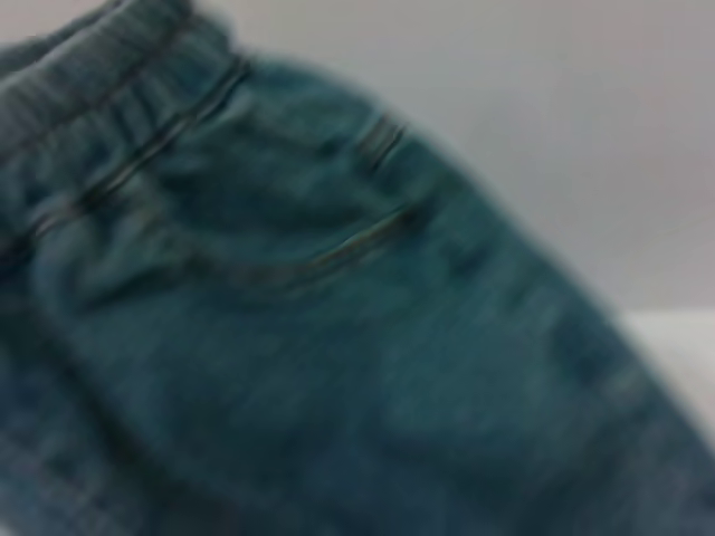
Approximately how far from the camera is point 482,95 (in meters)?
0.331

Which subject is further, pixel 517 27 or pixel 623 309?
pixel 623 309

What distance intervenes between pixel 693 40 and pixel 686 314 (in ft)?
0.492

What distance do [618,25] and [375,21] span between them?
110 millimetres

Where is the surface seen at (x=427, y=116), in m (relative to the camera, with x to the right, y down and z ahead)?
(0.032, -0.080, 0.353)

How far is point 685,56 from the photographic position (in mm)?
278

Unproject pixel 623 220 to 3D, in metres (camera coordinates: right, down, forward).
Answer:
(0.132, -0.025, 0.347)

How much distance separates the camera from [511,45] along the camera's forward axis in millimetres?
307

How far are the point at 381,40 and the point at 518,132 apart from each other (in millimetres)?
81

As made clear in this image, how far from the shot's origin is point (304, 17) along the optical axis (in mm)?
340

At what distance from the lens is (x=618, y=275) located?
37.3 centimetres

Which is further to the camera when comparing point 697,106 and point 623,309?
point 623,309

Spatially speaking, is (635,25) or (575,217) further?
(575,217)

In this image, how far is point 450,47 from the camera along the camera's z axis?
320mm

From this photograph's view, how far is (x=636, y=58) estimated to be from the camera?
0.287m

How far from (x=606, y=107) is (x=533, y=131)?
36 mm

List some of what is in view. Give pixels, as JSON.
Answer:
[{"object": "back pocket", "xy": [336, 239]}]

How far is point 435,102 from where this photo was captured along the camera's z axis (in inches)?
13.56
